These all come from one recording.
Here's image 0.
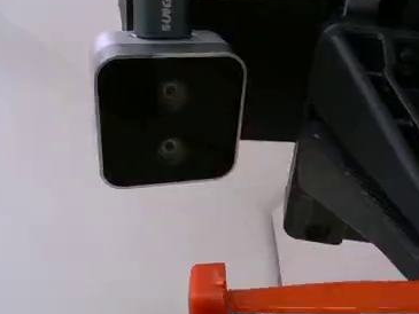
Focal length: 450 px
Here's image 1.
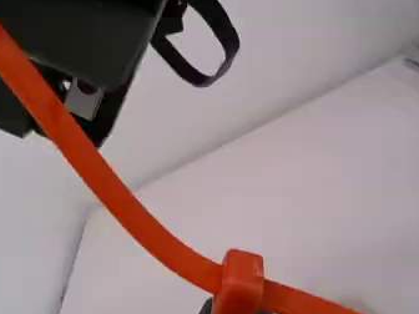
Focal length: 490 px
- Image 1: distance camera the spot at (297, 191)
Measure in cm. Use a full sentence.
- In camera coordinates, the spot at (297, 191) has a depth of 69.2cm.
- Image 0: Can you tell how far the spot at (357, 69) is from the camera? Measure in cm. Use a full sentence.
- The spot at (357, 69) has a depth from the camera of 9.8cm.
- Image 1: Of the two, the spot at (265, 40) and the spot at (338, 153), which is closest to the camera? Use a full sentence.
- In the comparison between the spot at (265, 40) and the spot at (338, 153), the closer to the camera is the spot at (338, 153).
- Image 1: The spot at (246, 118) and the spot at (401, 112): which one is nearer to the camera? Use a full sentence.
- Depth-wise, of the spot at (246, 118) and the spot at (401, 112), the nearer is the spot at (401, 112).
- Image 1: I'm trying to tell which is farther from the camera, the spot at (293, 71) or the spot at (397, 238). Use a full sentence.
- Of the pair the spot at (293, 71) and the spot at (397, 238), the one farther out is the spot at (293, 71).
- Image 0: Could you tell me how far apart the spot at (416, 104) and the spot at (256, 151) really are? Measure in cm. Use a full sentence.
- Going straight from the spot at (416, 104) to the spot at (256, 151) covers 90.7cm.
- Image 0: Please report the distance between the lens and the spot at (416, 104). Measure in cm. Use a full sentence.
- The distance from the camera to the spot at (416, 104) is 10.1cm.
